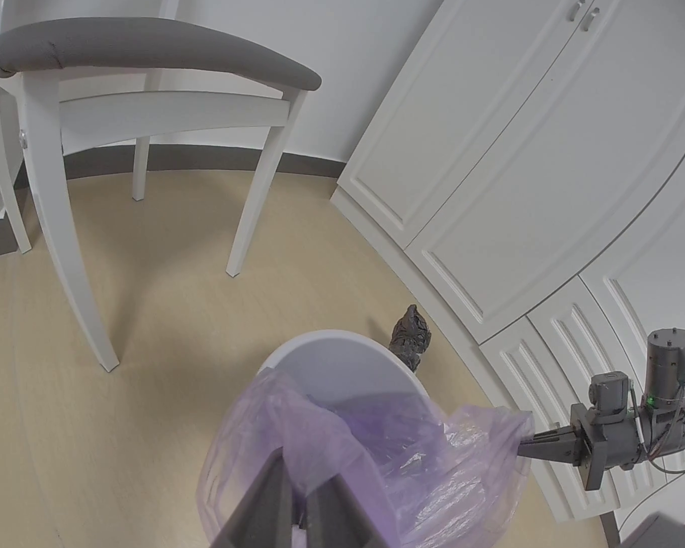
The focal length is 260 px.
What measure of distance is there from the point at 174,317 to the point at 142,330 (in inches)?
2.62

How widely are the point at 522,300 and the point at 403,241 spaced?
0.42 metres

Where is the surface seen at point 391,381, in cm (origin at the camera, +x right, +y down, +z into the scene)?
(6.5, 13.3, 31.1)

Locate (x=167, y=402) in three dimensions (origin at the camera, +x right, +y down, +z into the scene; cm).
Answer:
(-27.1, 19.9, 31.5)

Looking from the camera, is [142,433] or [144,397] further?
[144,397]

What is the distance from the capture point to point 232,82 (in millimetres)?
671

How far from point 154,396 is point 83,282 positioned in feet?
0.76

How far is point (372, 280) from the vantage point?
2.828 feet

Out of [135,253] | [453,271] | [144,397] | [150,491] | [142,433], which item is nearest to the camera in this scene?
[150,491]

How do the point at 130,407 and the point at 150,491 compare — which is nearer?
the point at 150,491

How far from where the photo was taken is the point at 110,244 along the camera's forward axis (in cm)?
44.1

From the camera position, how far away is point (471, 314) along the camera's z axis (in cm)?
78.7

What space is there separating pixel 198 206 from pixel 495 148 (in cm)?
85.6

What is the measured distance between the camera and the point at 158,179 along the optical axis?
0.67m

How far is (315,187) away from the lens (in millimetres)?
1159

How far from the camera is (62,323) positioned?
0.926 ft

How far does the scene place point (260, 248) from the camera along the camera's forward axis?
0.69 meters

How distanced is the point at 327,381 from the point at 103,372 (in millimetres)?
361

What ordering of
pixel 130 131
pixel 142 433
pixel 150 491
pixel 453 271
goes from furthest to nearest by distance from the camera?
1. pixel 453 271
2. pixel 142 433
3. pixel 150 491
4. pixel 130 131

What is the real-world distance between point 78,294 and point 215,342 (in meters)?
0.28

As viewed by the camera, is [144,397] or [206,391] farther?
[206,391]

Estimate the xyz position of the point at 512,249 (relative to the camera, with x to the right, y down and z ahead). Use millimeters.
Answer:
(480, -80, 690)

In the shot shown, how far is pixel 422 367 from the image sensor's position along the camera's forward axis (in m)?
0.70
